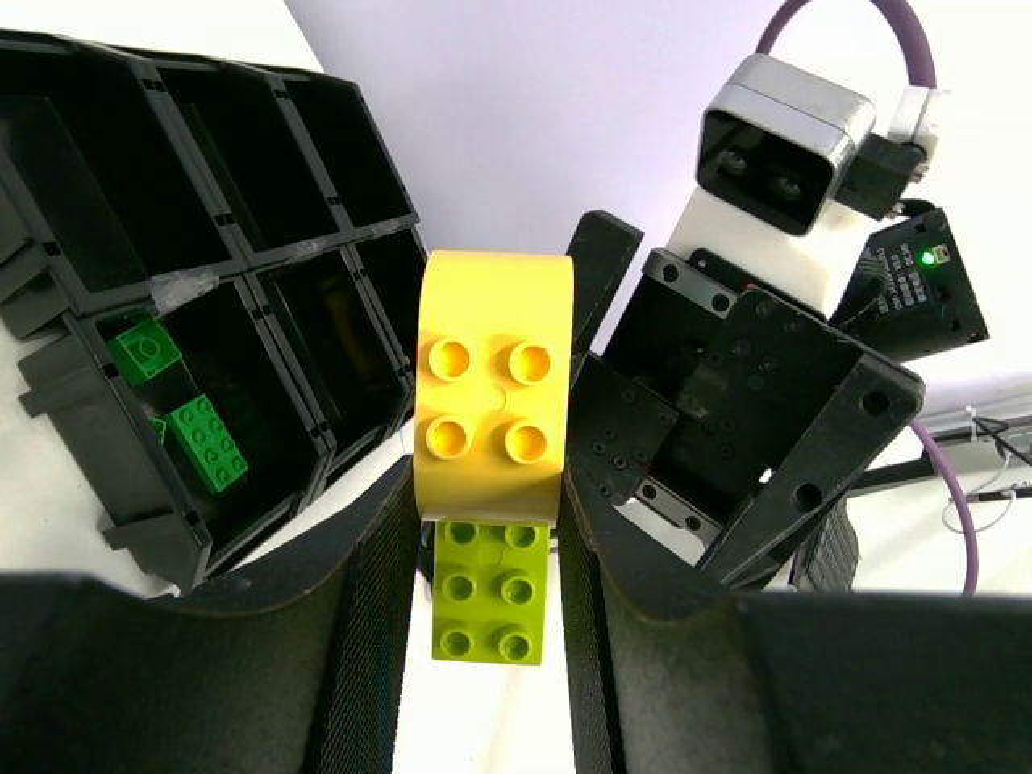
Input: Is the width of the yellow brick at x=495, y=310 small enough for fingers that open to 2 cm? Write 1 for yes and 0 for no.
Output: 0
Input: The green two-by-four studded plastic brick at x=489, y=565 needs to end up where the yellow brick at x=495, y=310 is; how far left/right, up/down and forward/back should it go by the camera's axes? (in centimeters) Count right and up and forward as positive.
Output: [+0.2, +5.7, -1.7]
